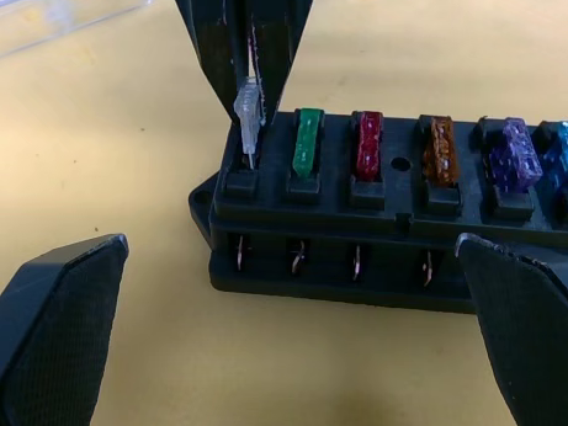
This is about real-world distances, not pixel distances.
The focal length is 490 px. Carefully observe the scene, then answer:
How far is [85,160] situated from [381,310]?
109 mm

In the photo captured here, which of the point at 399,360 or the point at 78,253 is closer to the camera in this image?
the point at 78,253

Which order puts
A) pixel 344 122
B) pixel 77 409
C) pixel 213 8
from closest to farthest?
pixel 77 409 < pixel 213 8 < pixel 344 122

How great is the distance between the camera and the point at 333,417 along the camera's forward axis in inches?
4.35

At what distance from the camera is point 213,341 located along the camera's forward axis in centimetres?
12.2

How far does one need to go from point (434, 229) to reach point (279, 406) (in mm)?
55

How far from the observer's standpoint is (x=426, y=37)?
0.200m

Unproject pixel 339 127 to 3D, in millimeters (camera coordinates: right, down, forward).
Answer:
(15, -23, 132)

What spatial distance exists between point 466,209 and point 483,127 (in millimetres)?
24

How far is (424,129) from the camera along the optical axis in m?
0.127

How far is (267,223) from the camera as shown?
0.118 m

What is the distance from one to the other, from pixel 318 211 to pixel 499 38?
13.3 centimetres

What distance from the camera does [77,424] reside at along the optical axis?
0.073 metres

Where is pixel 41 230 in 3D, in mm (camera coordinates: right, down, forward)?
(-75, 6, 143)

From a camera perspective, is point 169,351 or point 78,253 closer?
point 78,253

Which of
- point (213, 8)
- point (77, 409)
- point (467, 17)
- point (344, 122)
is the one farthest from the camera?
point (467, 17)

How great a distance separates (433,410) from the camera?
0.364 ft

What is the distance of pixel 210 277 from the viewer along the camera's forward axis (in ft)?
0.419

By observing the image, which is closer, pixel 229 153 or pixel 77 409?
pixel 77 409

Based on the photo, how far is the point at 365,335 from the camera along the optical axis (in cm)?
12.4

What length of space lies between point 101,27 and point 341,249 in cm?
16.0

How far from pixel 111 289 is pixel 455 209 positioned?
0.077m

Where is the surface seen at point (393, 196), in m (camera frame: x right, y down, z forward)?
(0.026, -0.004, 0.118)
